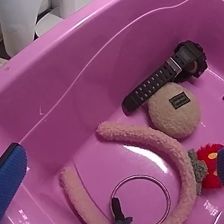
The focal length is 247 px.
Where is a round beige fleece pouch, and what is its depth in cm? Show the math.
Pixel: (174, 116)
Opposite edges: (155, 93), (194, 131)
Apparent size = √((194 - 155)² + (131 - 93)²) = 54 px
Physical size ≈ 7.0 cm
Depth = focal length · physical size / apparent size = 247 · 7.0 / 54 = 32.0 cm
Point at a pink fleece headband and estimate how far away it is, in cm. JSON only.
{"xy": [180, 155], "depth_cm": 27.7}
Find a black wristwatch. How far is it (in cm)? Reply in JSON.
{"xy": [168, 74], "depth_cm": 31.6}
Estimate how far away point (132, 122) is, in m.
0.33
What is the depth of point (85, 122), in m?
0.27
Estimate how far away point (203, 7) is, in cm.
32.2
